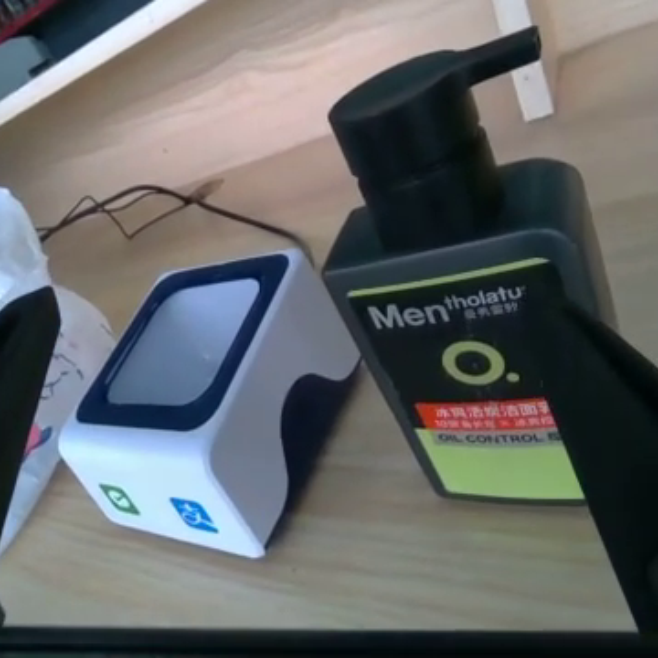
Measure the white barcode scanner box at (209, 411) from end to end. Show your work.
Physical size ≈ 13.3 cm
Edges: (141, 529), (302, 254)
Size in pixels = sqrt((302 - 141)^2 + (529 - 254)^2) = 319 px
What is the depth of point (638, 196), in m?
0.278
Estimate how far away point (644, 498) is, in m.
0.084
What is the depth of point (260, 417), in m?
0.218
